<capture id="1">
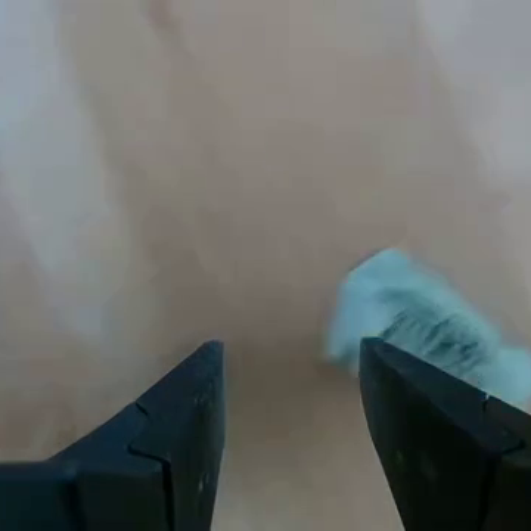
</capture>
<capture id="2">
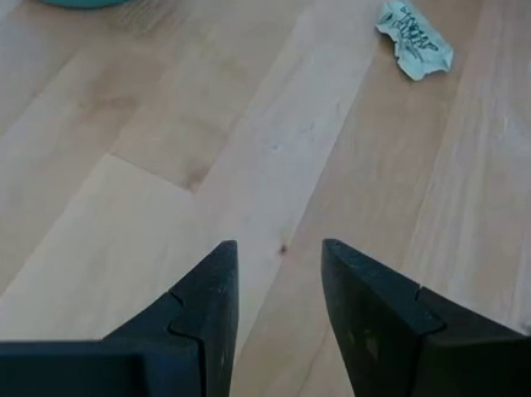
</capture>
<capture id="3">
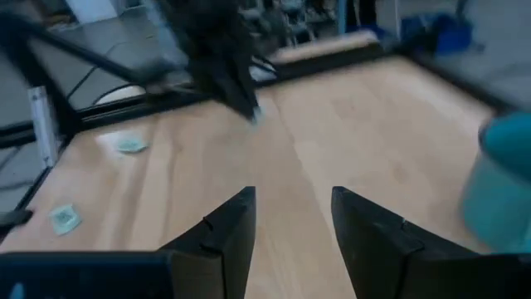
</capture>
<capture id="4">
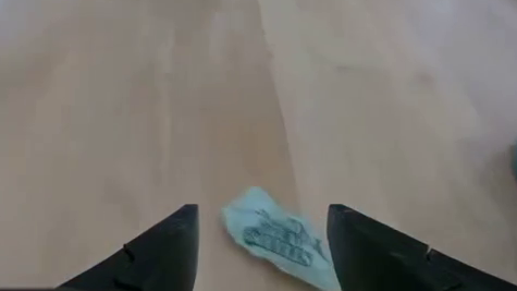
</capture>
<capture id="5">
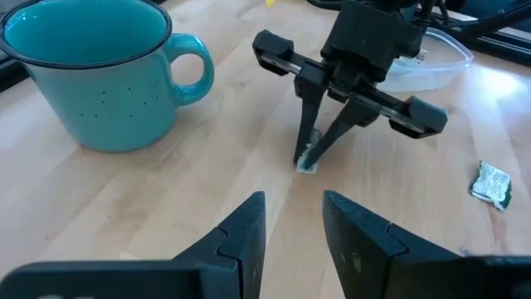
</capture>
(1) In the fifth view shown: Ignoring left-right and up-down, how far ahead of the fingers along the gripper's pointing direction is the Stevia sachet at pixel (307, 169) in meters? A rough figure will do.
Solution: 0.14 m or so.
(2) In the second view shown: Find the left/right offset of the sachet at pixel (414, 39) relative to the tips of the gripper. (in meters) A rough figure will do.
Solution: Just about 0.09 m right.
